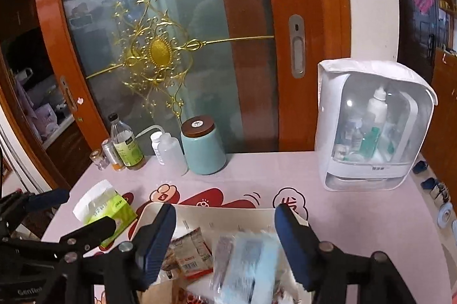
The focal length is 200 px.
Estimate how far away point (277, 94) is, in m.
0.51
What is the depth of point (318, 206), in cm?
41.7
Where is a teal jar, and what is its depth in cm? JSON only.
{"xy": [203, 148], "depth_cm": 50.1}
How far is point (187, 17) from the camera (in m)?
0.40
